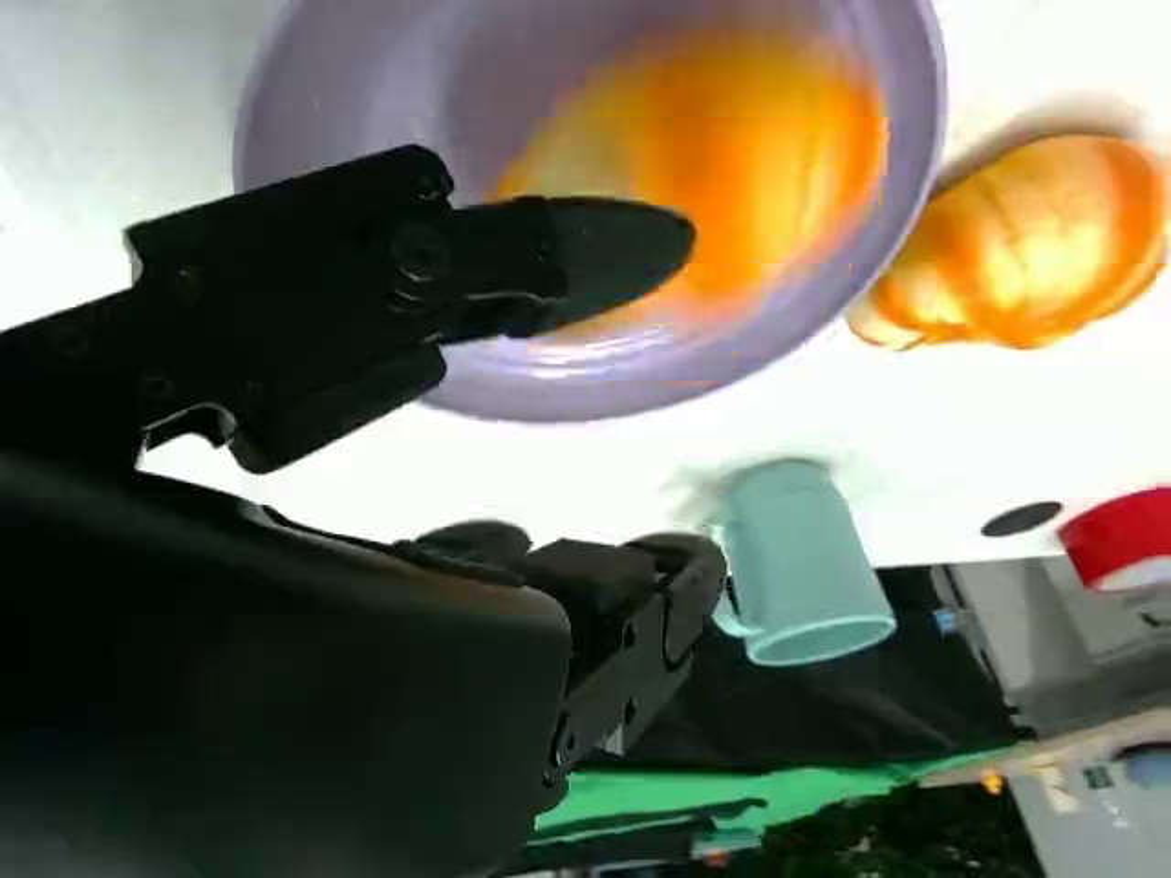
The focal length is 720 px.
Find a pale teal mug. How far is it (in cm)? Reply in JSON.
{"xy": [811, 604], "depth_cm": 36.0}
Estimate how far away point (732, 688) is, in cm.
82.4
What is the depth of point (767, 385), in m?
0.335
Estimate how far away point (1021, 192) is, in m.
0.222
